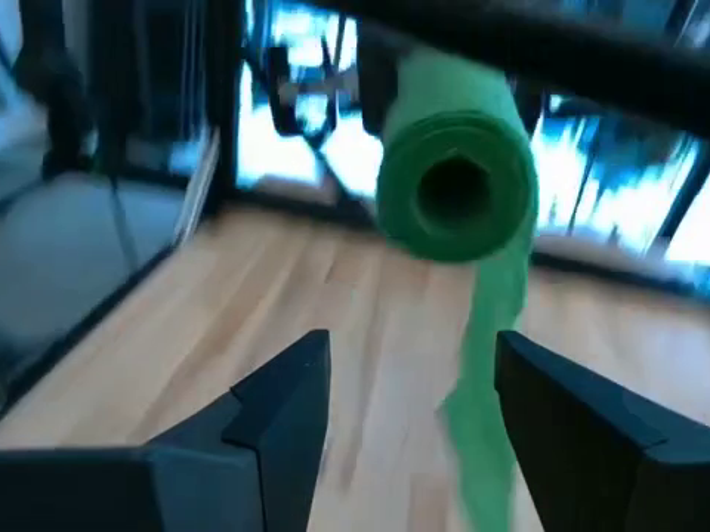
Calculate the distance from point (59,349) to point (173,222). Use centimeters.

They're about 26.7cm apart.

closer to camera: point (320,95) or point (59,349)?

Looks like point (320,95).

What is the true 3D distance from point (518,358) to point (525,415)? Use centimeters.

About 1.1cm apart.

How much farther from the viewer is point (173,222) than point (525,415)? Use centimeters.

Something like 58.0cm.

What's the camera depth reading for point (266,486)? Use centimeters.

It's roughly 6.3cm from the lens.

Are the camera and point (518,358) separated by more than 20cm? (yes/no)

no

How far from the camera would you say point (269,325) is? Use centimeters.

Point (269,325) sits about 50.5cm away.

